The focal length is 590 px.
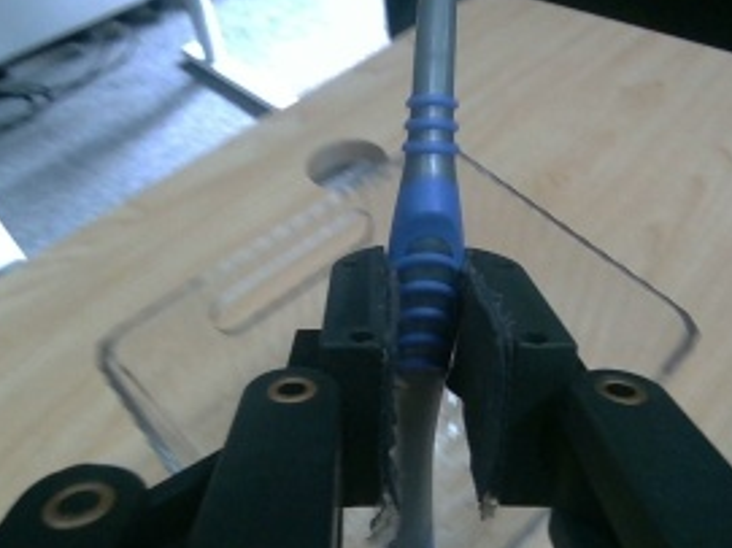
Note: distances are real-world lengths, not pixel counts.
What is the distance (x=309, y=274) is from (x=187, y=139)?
4.677ft

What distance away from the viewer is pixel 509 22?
471mm

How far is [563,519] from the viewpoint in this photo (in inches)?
2.94

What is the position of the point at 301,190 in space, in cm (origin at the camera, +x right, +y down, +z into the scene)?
(-3.9, -5.0, 35.2)

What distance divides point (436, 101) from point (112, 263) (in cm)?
26.2

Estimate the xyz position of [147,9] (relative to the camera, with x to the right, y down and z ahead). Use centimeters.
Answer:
(-76.6, -92.7, 205.7)

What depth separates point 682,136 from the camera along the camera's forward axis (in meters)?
0.351

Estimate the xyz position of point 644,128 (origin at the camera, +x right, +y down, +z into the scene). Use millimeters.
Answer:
(171, -90, 360)

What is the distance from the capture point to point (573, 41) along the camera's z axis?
44.1 centimetres

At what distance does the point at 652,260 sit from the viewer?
0.944ft

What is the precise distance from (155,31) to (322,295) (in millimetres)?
2045

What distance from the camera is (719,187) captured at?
31.8cm

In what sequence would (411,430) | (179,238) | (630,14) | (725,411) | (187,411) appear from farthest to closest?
(630,14) > (179,238) > (725,411) > (187,411) > (411,430)

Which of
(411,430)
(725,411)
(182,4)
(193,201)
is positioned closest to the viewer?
(411,430)

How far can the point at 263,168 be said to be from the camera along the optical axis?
370 mm

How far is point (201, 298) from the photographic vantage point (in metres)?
0.147

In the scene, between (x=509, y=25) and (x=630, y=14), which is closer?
(x=509, y=25)

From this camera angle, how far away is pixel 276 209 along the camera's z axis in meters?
0.342

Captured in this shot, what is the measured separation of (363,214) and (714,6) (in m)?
1.211

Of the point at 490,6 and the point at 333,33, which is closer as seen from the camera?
the point at 490,6

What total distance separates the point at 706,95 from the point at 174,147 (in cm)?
130.8

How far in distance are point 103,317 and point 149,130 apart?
1.360 m

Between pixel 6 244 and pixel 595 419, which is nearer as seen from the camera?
pixel 595 419
